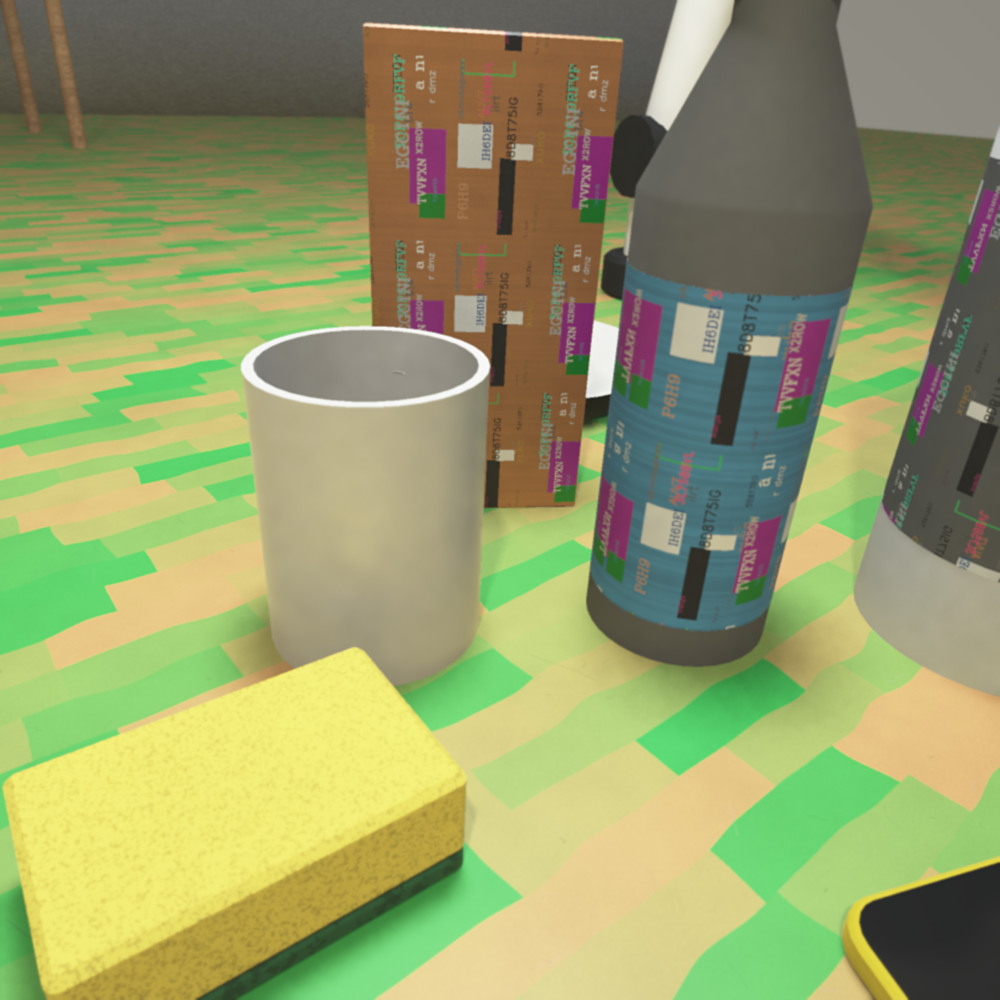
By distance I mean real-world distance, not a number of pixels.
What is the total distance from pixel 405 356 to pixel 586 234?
8.9cm

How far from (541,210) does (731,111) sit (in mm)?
105

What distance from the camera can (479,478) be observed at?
0.779 ft

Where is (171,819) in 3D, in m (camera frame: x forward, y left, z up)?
(0.162, 0.068, -0.066)

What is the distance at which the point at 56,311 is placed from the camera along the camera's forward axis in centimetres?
58.0

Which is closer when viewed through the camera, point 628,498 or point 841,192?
point 841,192

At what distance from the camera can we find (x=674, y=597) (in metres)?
0.249

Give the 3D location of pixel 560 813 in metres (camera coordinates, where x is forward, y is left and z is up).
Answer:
(0.206, -0.016, -0.082)

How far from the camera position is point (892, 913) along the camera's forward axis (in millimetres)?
176

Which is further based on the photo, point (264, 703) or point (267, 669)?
point (267, 669)

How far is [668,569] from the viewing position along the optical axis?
245mm

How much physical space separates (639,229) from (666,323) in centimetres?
2.8

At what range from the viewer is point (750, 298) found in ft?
0.665

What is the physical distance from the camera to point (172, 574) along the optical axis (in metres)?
0.293

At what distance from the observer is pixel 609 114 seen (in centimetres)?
27.7

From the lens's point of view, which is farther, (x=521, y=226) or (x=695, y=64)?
(x=695, y=64)

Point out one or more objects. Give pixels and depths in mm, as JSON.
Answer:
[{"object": "mug", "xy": [370, 493], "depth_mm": 212}, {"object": "box", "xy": [496, 223], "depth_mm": 290}]

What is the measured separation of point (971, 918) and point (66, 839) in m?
0.195
